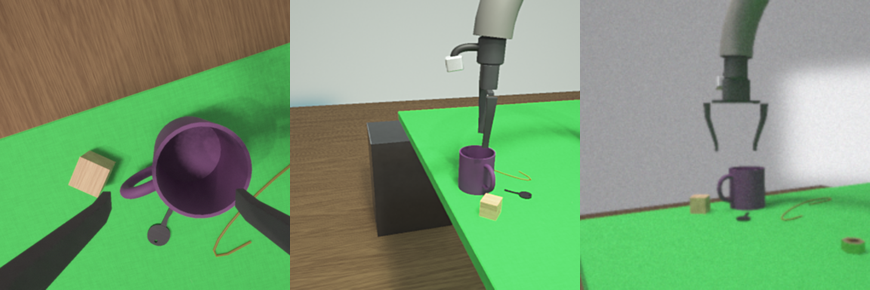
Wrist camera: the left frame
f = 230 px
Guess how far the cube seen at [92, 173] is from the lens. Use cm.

23.1 cm

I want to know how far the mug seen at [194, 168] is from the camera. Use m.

0.253 m

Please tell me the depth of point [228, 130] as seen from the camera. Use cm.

16.6 cm

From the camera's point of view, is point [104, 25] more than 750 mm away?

Yep

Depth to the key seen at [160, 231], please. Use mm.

268 mm

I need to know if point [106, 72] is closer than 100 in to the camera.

Yep

